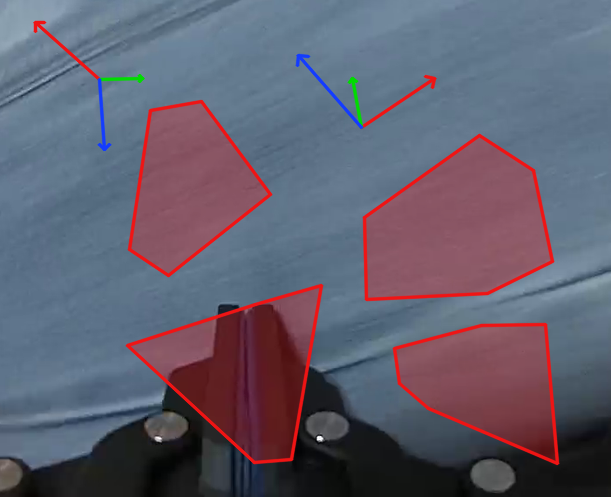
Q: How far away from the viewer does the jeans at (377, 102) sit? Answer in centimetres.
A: About 14.2 centimeters
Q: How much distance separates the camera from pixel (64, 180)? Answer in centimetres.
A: About 19.0 centimeters
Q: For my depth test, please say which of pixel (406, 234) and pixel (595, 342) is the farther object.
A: Pixel (406, 234)
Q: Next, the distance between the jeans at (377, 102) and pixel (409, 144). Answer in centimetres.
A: About 1.6 centimeters
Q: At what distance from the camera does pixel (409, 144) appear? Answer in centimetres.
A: About 13.5 centimeters
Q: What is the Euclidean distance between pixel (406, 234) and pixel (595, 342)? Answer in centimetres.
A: About 5.3 centimeters
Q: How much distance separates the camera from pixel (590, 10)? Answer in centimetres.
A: About 12.0 centimeters
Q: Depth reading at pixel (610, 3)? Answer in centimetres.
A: About 11.8 centimeters
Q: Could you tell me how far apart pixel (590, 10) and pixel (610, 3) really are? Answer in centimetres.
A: About 0.7 centimeters
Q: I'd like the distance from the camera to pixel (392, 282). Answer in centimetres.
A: About 12.8 centimeters
